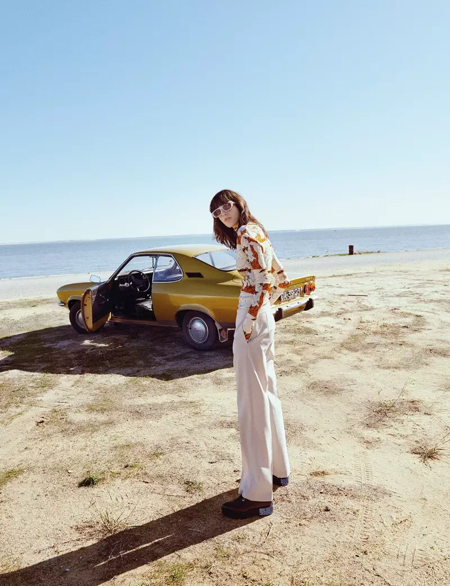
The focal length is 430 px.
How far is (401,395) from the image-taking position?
15.7 feet

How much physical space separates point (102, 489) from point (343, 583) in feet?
6.12

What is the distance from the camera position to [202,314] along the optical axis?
22.0 feet

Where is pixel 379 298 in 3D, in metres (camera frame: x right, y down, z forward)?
(3.97, 0.13, 11.04)

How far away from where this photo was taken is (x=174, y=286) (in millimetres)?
6957

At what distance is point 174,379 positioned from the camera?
5.73m

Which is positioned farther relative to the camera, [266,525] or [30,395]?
[30,395]

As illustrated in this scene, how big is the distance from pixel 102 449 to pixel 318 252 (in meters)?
54.5

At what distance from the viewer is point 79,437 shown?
4199mm

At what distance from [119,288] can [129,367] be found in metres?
2.27

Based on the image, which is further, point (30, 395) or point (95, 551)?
point (30, 395)

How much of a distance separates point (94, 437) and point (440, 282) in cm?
1209

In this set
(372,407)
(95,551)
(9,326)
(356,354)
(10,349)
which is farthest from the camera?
(9,326)

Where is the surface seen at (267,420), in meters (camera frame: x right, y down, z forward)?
(0.29, 0.87, 2.91)

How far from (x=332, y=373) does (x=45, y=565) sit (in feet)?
13.2

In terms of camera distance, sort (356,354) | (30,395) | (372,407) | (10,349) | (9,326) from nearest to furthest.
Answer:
(372,407) → (30,395) → (356,354) → (10,349) → (9,326)

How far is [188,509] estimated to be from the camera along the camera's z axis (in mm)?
2994

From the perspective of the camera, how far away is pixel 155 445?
3.95 metres

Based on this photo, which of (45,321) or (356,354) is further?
(45,321)

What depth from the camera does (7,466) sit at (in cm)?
370

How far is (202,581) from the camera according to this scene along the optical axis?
233cm

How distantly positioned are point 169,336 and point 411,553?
6008 mm

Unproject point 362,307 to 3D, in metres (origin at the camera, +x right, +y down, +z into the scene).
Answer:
(3.17, 0.34, 9.91)
